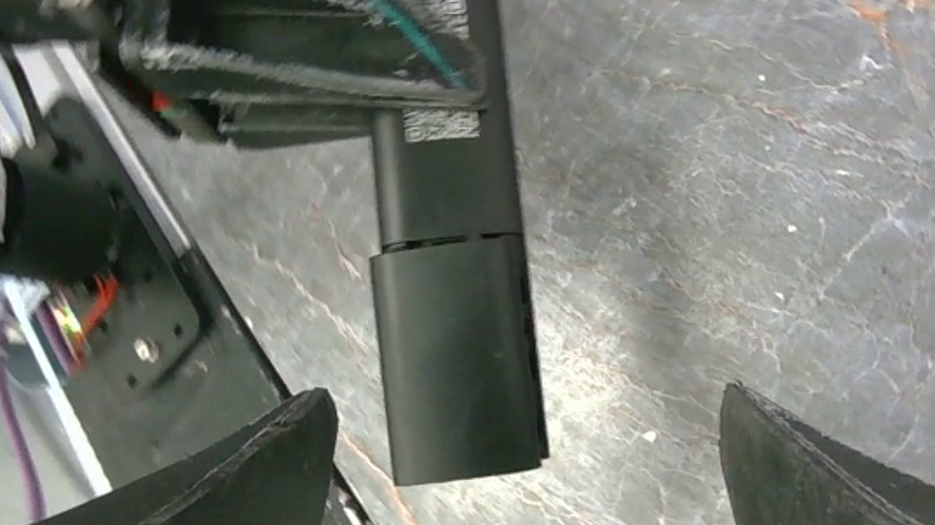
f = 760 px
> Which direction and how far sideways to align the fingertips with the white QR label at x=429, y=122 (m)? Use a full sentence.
The off-center distance of the white QR label at x=429, y=122 from the gripper centerline is 0.026 m left.
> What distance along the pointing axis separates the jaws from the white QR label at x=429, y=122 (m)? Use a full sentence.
Counting only the direction the gripper points, the white QR label at x=429, y=122 is ahead of the jaw tips by 0.087 m.
